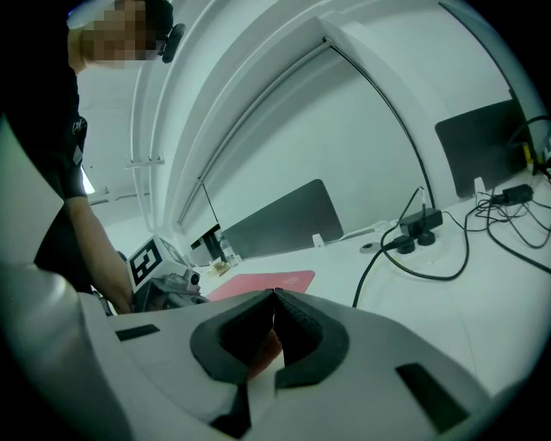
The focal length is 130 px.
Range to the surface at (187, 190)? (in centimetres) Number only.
162.6

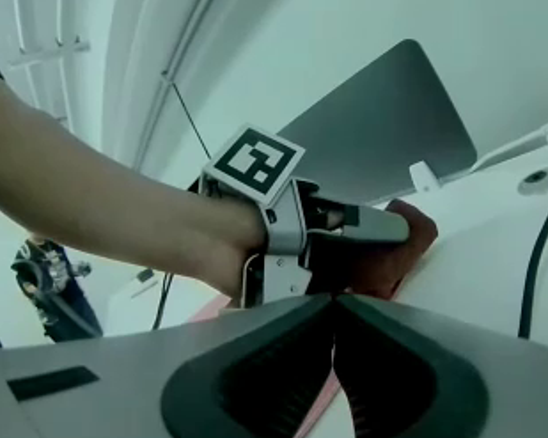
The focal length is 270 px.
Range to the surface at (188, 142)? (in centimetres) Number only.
168.0

